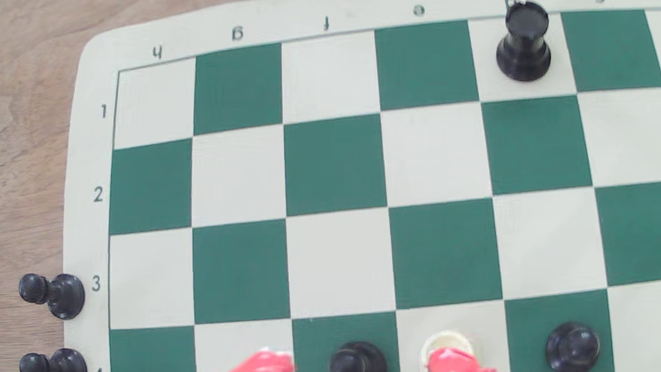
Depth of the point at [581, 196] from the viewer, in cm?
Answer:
24.4 centimeters
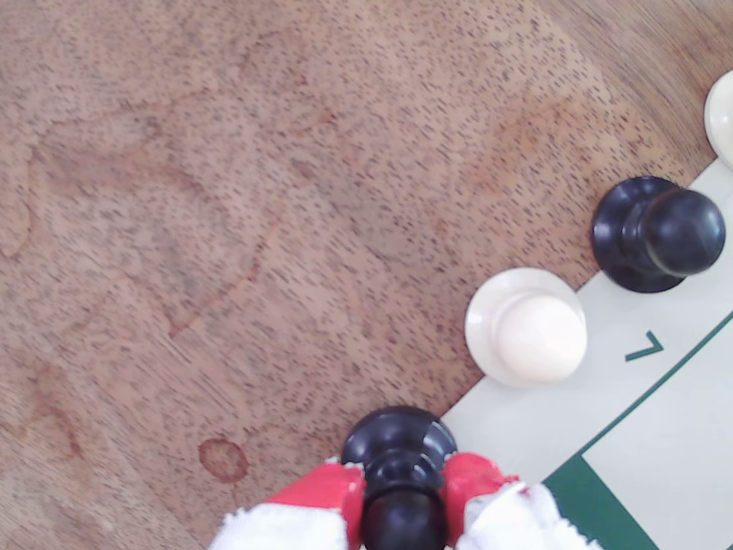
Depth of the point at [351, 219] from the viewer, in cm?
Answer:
12.4 centimeters
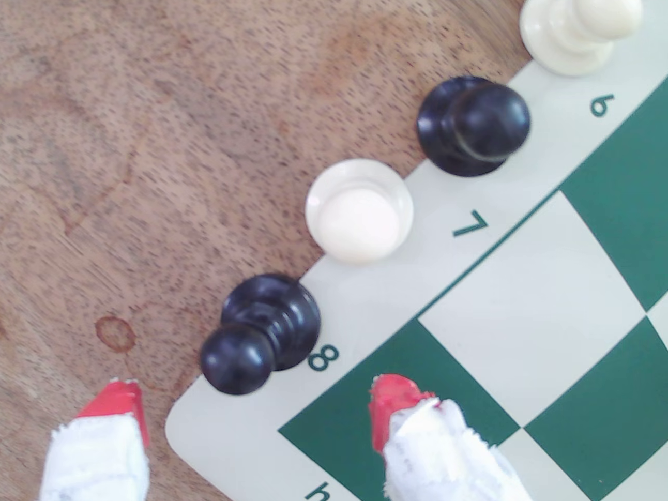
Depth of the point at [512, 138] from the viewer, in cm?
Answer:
8.4 centimeters
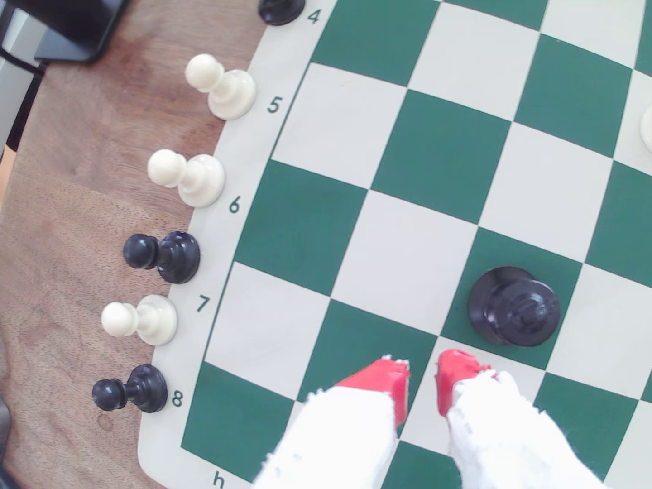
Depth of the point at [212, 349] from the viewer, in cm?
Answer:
19.1 centimeters
